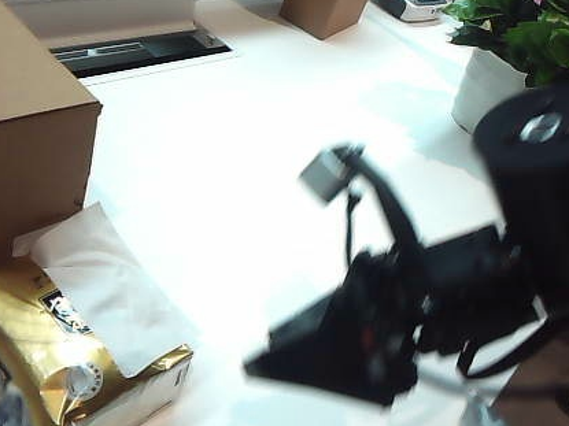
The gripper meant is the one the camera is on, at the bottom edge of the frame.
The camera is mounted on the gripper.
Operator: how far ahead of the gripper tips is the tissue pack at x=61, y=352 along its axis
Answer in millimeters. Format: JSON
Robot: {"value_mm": 219}
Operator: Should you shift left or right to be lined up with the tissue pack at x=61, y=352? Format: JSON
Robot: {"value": "left"}
